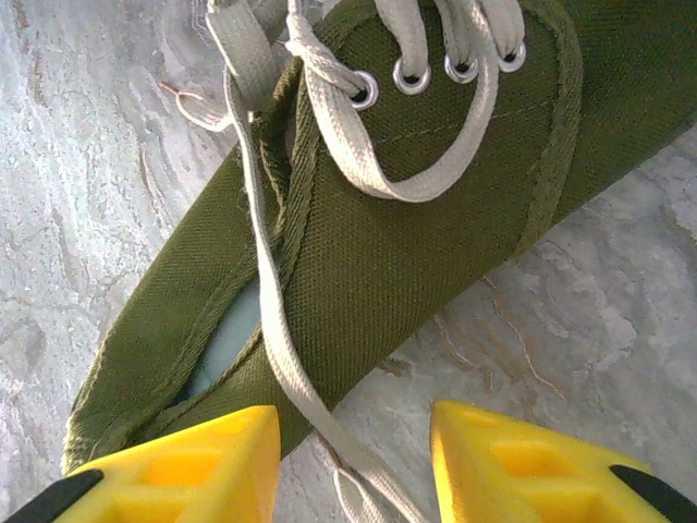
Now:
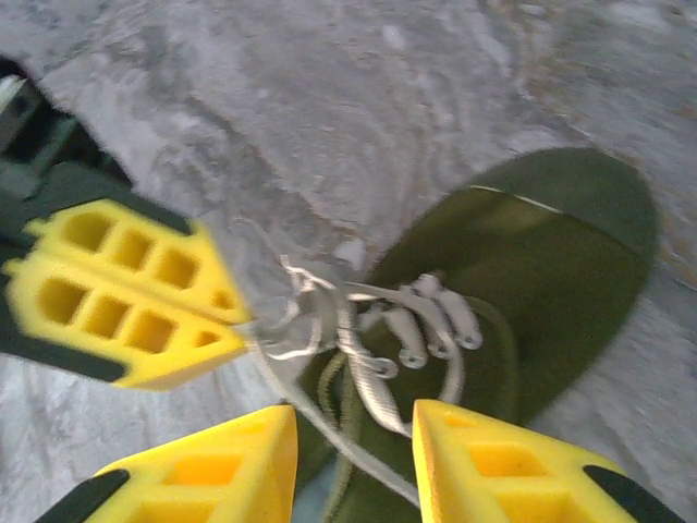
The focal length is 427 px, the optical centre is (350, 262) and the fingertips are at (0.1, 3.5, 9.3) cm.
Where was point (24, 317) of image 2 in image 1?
out of view
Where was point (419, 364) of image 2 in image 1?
[422, 86]
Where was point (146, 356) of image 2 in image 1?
out of view
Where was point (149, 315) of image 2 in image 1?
out of view
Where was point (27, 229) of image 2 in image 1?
out of view
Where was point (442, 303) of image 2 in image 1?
out of view
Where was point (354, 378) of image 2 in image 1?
[312, 103]
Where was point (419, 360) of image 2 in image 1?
[423, 79]
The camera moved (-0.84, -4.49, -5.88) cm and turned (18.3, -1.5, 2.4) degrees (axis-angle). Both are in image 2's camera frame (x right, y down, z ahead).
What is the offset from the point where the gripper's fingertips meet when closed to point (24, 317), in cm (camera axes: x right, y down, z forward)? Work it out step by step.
Same point in image 1: out of view, so can't triangulate
Depth by eye ≈ 10.4 cm
Right of the camera = (x - centre x) * depth / focal length = (24 - 350) * 10.4 / 427 = -7.9 cm
Down from the camera = (y - centre y) * depth / focal length = (317 - 262) * 10.4 / 427 = 1.3 cm
From the fingertips = (right, down, depth) - fingertips = (-7.9, 1.3, 10.4) - (0.1, 3.5, 9.3) = (-8.0, -2.2, 1.1) cm
Between the fingers? no
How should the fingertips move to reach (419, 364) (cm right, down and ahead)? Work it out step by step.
Same point in image 1: (422, 86)
Lens distortion: small
With the camera's turn undone = (422, 86) rotated by (-18.3, 1.5, -2.4) degrees = (424, 228)
Disparity in y = 228 - 364 = -136 px
Pixels from centre = 228 - 262 = -34 px
Depth = (focal length * move down - pixels from centre * move ahead) / disparity = (427 * (-4.49) - (-34) * (-5.88)) / (-136) = (-1917.23 - 199.92) / (-136) = -2117.15 / (-136) = 15.6 cm
Right of the camera = (x - centre x) * depth / focal length = (419 - 350) * 15.6 / 427 = 2.5 cm
Down from the camera = (y - centre y) * depth / focal length = (364 - 262) * 15.6 / 427 = 3.7 cm
From the fingertips = (right, down, depth) - fingertips = (2.5, 3.7, 15.6) - (0.1, 3.5, 9.3) = (2.4, 0.2, 6.3) cm
Between the fingers? no
